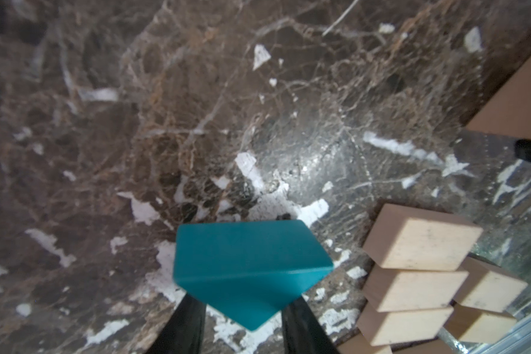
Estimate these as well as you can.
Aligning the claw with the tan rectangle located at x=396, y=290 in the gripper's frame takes 88 mm to the right and 19 mm down.
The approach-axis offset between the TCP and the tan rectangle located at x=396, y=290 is 12 mm.
